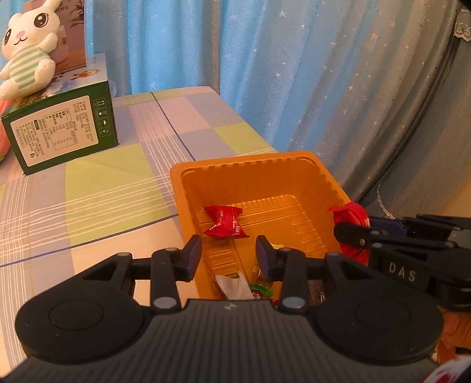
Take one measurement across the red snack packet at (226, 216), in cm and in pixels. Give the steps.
Actual size ≈ 4.0 cm
Edge pixels: (226, 205), (226, 238)
Apparent size = 238 − 205 = 33 px
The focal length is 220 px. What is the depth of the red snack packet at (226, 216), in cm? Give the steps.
Distance from the camera = focal length × actual size ÷ apparent size = 220 × 4.0 ÷ 33 = 26.7 cm
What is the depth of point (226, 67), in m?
0.61
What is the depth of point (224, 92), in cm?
68.6
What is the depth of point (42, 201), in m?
0.25
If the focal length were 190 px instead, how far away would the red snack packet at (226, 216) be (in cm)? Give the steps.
Distance from the camera = focal length × actual size ÷ apparent size = 190 × 4.0 ÷ 33 = 23.0 cm
